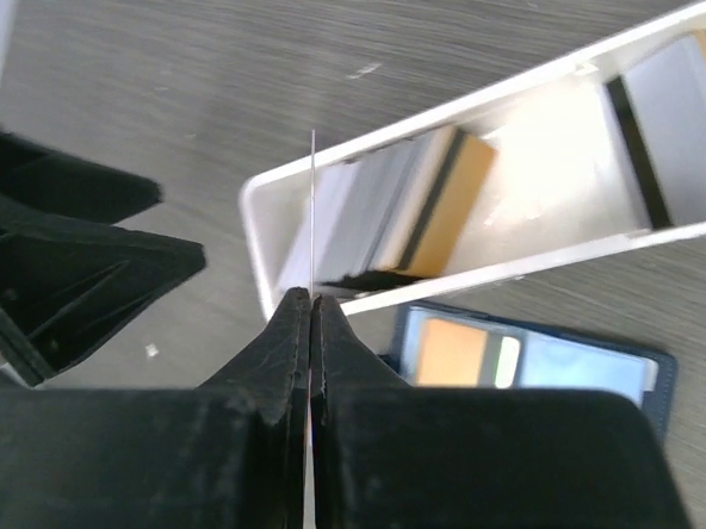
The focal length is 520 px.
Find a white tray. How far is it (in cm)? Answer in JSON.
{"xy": [567, 218], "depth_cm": 30.2}
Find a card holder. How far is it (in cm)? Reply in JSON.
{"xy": [500, 373], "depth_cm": 30.6}
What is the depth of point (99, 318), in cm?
21.5
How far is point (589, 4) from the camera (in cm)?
29.8
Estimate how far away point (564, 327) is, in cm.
30.3
